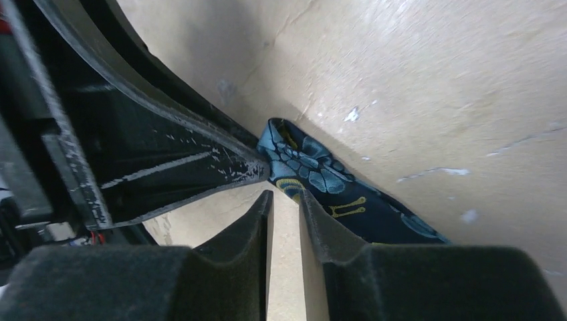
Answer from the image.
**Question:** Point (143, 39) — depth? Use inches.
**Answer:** Measured from the camera, point (143, 39) is 8.3 in away.

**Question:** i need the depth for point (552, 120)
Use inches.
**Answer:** Point (552, 120) lies at roughly 4.2 in from the camera.

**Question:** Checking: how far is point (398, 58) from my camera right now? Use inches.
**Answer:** From where the picture was taken, point (398, 58) is about 5.1 in away.

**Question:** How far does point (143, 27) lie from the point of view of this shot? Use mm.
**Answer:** Point (143, 27) appears at a camera distance of 208 mm.

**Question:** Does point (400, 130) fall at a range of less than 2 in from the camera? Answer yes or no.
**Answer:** no

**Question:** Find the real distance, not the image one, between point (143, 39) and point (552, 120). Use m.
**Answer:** The distance from point (143, 39) to point (552, 120) is 0.242 m.

